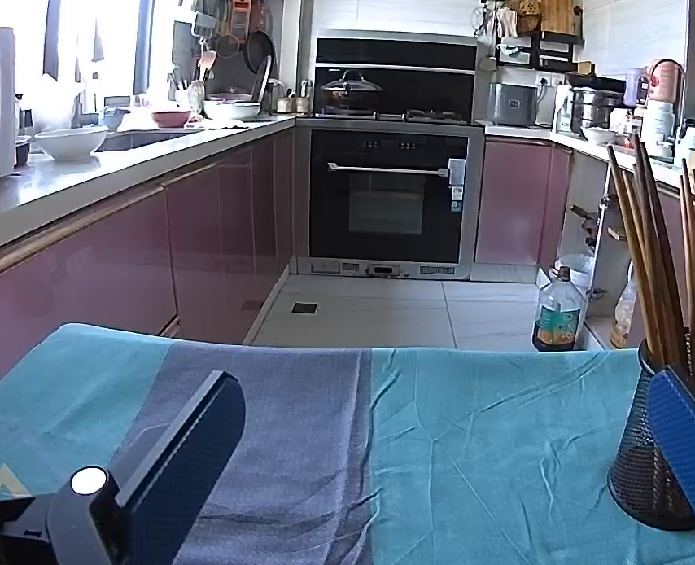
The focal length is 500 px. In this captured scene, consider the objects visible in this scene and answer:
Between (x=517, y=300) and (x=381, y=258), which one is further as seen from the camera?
(x=381, y=258)

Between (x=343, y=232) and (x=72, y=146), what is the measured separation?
1620 millimetres

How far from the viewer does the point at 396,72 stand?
2.50 meters

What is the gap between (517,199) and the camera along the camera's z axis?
229.9cm

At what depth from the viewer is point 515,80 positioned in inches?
100.79

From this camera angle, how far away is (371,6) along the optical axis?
2.52 metres

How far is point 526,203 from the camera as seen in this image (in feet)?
7.55

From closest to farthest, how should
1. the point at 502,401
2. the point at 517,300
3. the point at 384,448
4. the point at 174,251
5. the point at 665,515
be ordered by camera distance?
the point at 665,515
the point at 384,448
the point at 502,401
the point at 174,251
the point at 517,300

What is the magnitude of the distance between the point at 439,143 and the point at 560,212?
2.147 feet

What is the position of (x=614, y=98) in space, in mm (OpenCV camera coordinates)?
(1100, -767, 1773)

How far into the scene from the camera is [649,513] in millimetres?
226

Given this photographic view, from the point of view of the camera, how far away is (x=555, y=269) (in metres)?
1.75

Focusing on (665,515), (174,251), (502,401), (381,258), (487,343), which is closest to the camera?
(665,515)

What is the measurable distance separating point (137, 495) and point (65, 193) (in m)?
0.72

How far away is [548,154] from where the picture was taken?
219.5 cm

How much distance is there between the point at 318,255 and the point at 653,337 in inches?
90.00

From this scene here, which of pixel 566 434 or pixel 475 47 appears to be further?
pixel 475 47

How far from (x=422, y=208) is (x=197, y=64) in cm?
131.3

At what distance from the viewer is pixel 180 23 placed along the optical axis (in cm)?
199.3

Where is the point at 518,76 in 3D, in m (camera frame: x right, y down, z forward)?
(0.945, -1.164, 2.546)

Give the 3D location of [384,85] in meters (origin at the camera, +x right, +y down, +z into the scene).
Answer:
(0.174, -1.042, 2.513)

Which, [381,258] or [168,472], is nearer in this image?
[168,472]

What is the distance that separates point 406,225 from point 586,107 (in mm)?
1016
